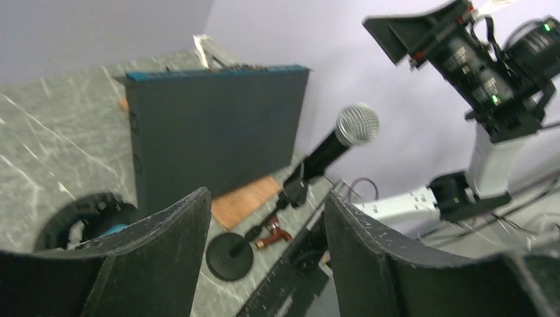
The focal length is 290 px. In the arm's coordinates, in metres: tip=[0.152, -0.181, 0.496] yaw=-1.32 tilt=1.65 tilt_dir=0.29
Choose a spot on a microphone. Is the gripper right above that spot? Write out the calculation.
Microphone: pixel (356, 129)
Where the gripper would land: below the image
Error right in the image ≈ 0.129 m
Error up in the image ≈ 0.168 m
Image right, in the arm's axes = (cos(yaw), sin(yaw)) = (cos(-1.32), sin(-1.32)) = (0.248, -0.969)
Image up, in the arm's axes = (-sin(yaw), cos(yaw)) = (0.969, 0.248)
Move = error right × image right + error up × image up = 0.129 × (0.248, -0.969) + 0.168 × (0.969, 0.248) = (0.195, -0.083) m
Target = tip + move = (0.152, -0.181) + (0.195, -0.083) = (0.347, -0.264) m
Distance to move = √(0.195² + (-0.083)²) = 0.212 m
Lined up (within 0.02 m)? 0.212 ≥ 0.02, so no
